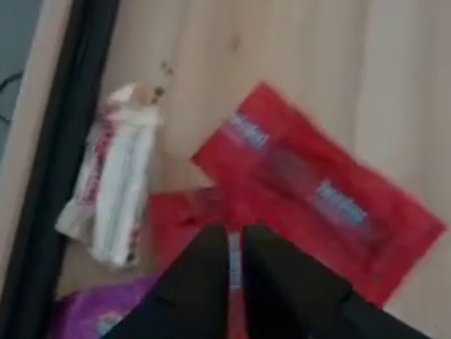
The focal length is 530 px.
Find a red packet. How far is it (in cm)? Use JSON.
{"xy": [296, 185], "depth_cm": 24.8}
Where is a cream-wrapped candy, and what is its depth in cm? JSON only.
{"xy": [101, 216], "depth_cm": 23.6}
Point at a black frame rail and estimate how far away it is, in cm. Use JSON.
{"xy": [21, 313], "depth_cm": 22.9}
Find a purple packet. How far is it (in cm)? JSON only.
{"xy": [94, 308], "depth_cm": 23.4}
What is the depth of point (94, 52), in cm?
25.9
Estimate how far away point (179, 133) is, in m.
0.26
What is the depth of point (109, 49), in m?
0.27
